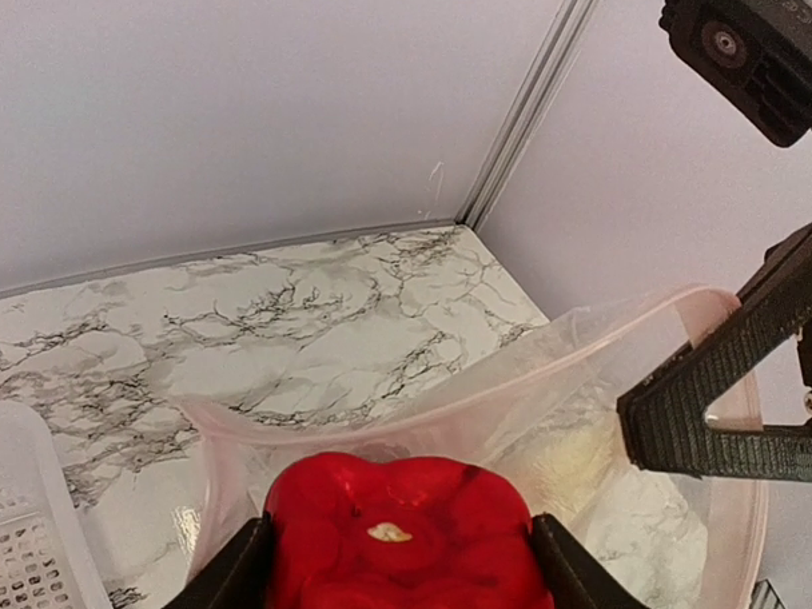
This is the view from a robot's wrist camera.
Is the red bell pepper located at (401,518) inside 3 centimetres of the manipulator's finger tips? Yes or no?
yes
